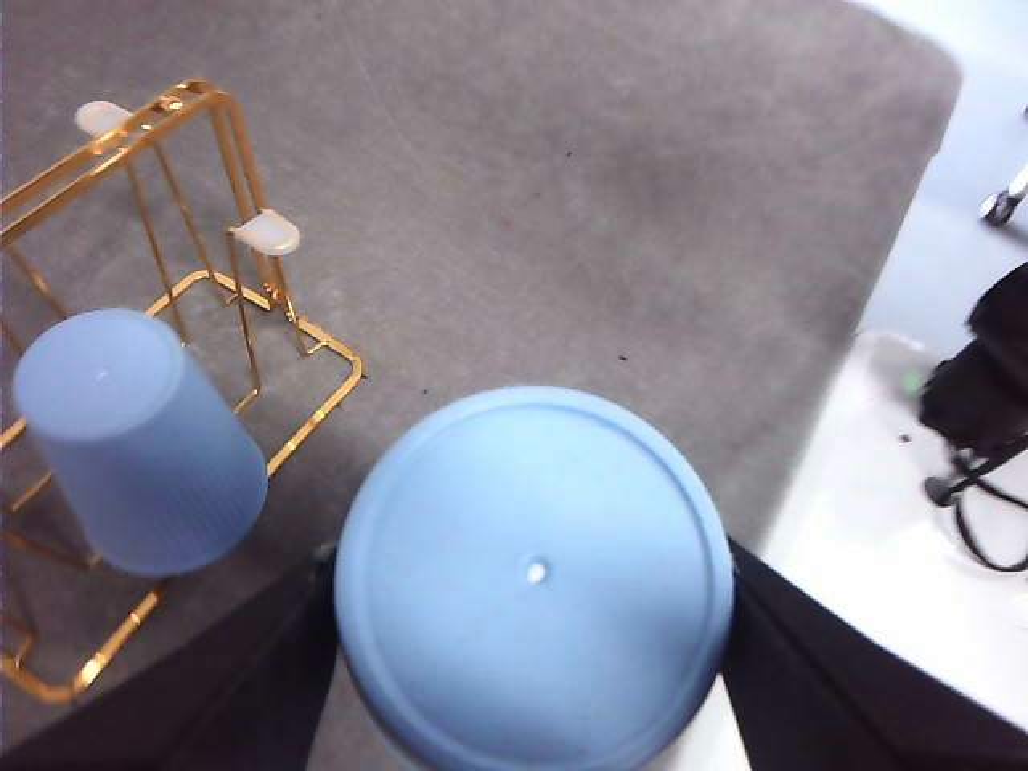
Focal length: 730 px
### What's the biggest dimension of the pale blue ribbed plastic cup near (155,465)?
It's 12.3 centimeters long.

